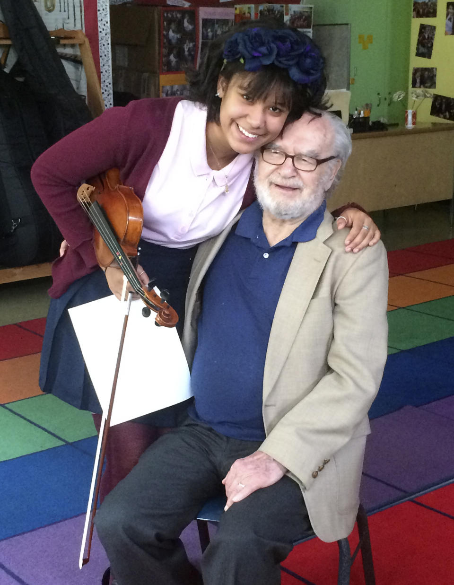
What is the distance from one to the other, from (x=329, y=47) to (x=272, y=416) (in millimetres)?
6381

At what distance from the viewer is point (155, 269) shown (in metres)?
1.94

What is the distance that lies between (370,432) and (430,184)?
17.3 feet

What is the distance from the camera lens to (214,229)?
74.5 inches

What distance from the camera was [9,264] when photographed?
4500 millimetres

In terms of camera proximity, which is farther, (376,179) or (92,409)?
(376,179)

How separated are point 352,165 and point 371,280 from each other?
4464mm

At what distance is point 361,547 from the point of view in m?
1.87

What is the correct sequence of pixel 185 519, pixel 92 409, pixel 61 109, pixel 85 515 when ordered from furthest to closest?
pixel 61 109 → pixel 85 515 → pixel 92 409 → pixel 185 519

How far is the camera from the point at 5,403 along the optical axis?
3.30 m

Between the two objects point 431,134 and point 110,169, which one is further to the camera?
point 431,134

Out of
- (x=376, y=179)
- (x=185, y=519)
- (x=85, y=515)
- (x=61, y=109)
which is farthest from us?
(x=376, y=179)

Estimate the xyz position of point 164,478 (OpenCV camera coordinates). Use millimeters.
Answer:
(-136, 405, 1670)

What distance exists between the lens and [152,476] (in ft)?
5.49

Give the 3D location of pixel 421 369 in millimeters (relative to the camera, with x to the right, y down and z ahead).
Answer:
(920, 365, 3623)

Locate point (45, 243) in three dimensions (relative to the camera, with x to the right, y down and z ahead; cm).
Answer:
(-107, -29, 449)

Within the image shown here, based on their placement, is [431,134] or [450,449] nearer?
[450,449]

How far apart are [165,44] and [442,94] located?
2786 millimetres

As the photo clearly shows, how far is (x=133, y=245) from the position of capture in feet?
5.75

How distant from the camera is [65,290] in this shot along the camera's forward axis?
1.95 metres

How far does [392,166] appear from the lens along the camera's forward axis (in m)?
6.31

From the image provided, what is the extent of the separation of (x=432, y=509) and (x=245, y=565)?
1145 millimetres

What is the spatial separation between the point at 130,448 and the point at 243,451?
0.38m
